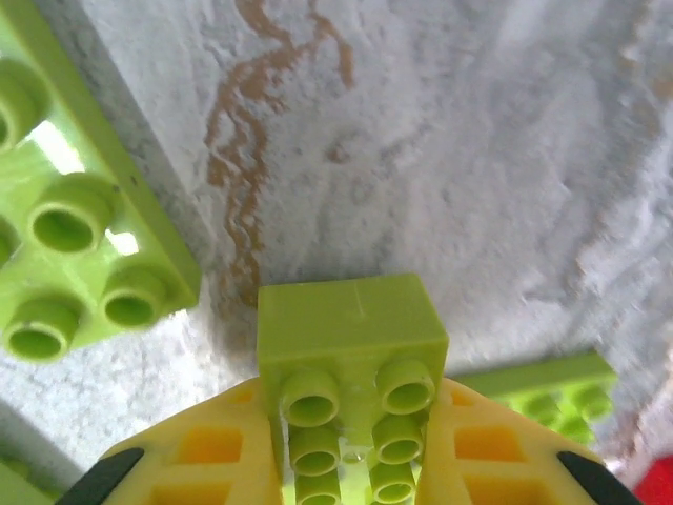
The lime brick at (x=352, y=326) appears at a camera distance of 2.9 in.
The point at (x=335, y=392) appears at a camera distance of 2.7 in.
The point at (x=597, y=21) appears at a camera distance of 2.7 in.
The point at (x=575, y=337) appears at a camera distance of 4.6 in.
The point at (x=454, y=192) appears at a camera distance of 3.2 in.
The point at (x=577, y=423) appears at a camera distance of 4.9 in.
